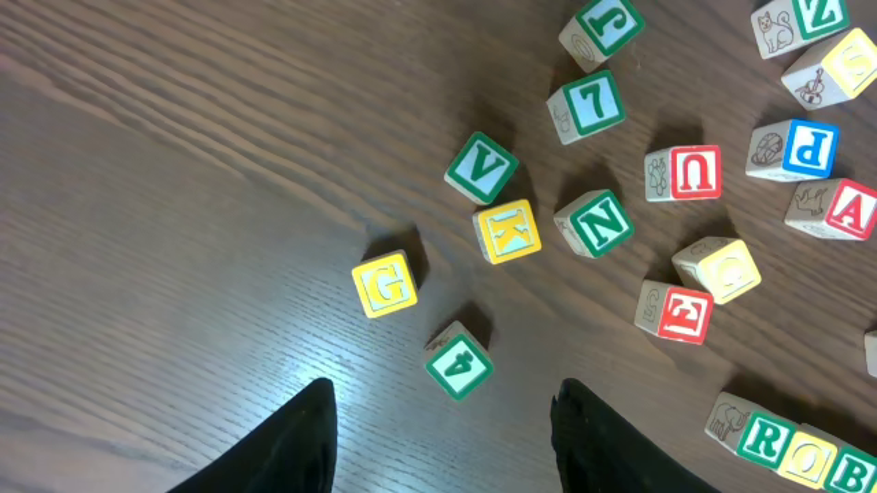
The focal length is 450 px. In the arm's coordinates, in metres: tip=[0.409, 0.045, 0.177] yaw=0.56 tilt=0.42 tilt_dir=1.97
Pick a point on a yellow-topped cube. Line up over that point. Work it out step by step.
Yellow-topped cube: pixel (381, 274)
Where the gripper would land: (420, 296)
Offset right in the picture ≈ -0.022 m
Offset up in the picture ≈ 0.012 m
Picture right, in the arm's axes = (cos(yaw), sin(yaw)) = (cos(0.56), sin(0.56)) = (0.847, 0.531)
Picture up, in the arm's axes = (-sin(yaw), cos(yaw)) = (-0.531, 0.847)
Move = offset right × picture right + offset up × picture up = -0.022 × (0.847, 0.531) + 0.012 × (-0.531, 0.847) = (-0.025, -0.002) m
New position = tip + move = (0.409, 0.045) + (-0.025, -0.002) = (0.384, 0.043) m
Distance to move = √((-0.025)² + (-0.002)²) = 0.025 m
Lined up already (within 0.02 m)? 0.025 ≥ 0.02, so no
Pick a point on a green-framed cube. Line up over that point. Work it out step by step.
Green-framed cube: pixel (483, 169)
Where the gripper would land: (420, 296)
Offset right in the picture ≈ 0.034 m
Offset up in the picture ≈ 0.071 m
Picture right, in the arm's axes = (cos(yaw), sin(yaw)) = (cos(0.56), sin(0.56)) = (0.847, 0.531)
Picture up, in the arm's axes = (-sin(yaw), cos(yaw)) = (-0.531, 0.847)
Move = offset right × picture right + offset up × picture up = 0.034 × (0.847, 0.531) + 0.071 × (-0.531, 0.847) = (-0.009, 0.078) m
New position = tip + move = (0.409, 0.045) + (-0.009, 0.078) = (0.400, 0.123) m
Distance to move = √((-0.009)² + 0.078²) = 0.079 m
Lined up already (within 0.02 m)? 0.079 ≥ 0.02, so no
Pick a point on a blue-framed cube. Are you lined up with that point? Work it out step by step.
Blue-framed cube: pixel (792, 145)
Where the gripper would land: (420, 296)
Offset right in the picture ≈ 0.214 m
Offset up in the picture ≈ 0.087 m
Picture right, in the arm's axes = (cos(yaw), sin(yaw)) = (cos(0.56), sin(0.56)) = (0.847, 0.531)
Picture up, in the arm's axes = (-sin(yaw), cos(yaw)) = (-0.531, 0.847)
Move = offset right × picture right + offset up × picture up = 0.214 × (0.847, 0.531) + 0.087 × (-0.531, 0.847) = (0.135, 0.187) m
New position = tip + move = (0.409, 0.045) + (0.135, 0.187) = (0.544, 0.232) m
Distance to move = √(0.135² + 0.187²) = 0.231 m
Lined up (within 0.02 m)? 0.231 ≥ 0.02, so no
